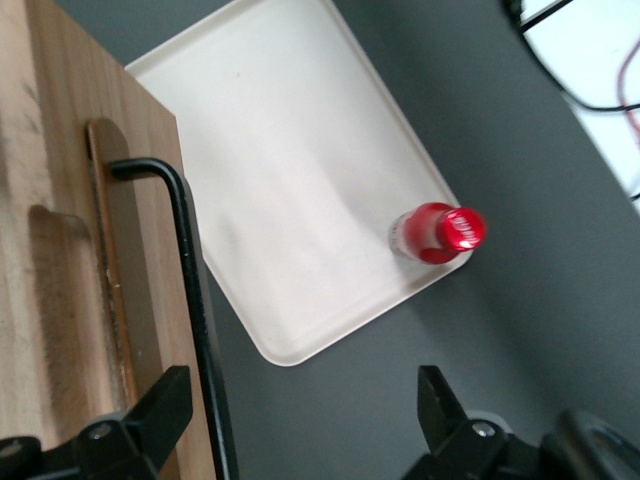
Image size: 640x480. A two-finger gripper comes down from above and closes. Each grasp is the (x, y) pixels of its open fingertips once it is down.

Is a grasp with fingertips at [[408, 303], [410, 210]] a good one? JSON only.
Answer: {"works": false, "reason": "slips"}

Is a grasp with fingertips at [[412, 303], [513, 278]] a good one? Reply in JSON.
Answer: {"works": false, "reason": "misses"}

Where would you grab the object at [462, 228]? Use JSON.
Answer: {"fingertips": [[443, 185], [448, 279]]}

